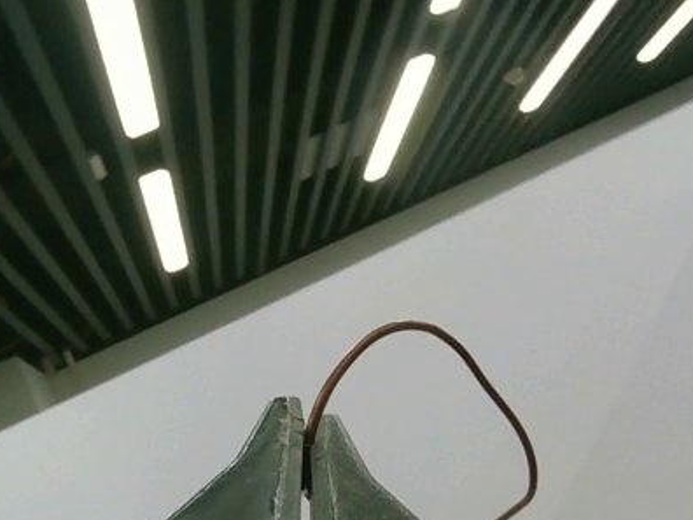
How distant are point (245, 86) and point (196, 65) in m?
0.199

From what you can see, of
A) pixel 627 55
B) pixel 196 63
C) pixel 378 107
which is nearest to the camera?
pixel 196 63

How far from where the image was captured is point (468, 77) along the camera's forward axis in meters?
2.948

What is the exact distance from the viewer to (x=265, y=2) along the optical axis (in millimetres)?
2113

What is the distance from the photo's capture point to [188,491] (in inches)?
26.87

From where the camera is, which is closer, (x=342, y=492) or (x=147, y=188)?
(x=342, y=492)

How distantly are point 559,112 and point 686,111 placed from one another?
2.814 m

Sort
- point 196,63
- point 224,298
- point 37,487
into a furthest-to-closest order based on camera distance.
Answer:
point 224,298
point 196,63
point 37,487

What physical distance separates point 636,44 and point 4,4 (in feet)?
8.529

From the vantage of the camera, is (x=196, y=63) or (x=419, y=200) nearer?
(x=196, y=63)

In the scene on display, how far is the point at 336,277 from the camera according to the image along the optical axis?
76.3 centimetres

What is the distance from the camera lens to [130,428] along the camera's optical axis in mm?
690

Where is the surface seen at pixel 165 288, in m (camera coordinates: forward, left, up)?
(3.302, 0.800, -0.127)

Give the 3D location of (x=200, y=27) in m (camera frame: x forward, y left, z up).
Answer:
(2.061, 0.393, 0.616)

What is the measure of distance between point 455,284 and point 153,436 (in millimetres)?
336

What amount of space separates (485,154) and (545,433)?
2.982 meters

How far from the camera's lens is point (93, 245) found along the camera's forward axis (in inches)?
108.04

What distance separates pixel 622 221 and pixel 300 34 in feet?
5.455

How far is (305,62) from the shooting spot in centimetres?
242.4

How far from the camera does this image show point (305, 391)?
725 mm

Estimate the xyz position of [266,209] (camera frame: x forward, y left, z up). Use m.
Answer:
(3.124, 0.330, 0.202)

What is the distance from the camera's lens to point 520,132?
3582 millimetres

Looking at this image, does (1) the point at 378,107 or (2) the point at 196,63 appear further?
(1) the point at 378,107
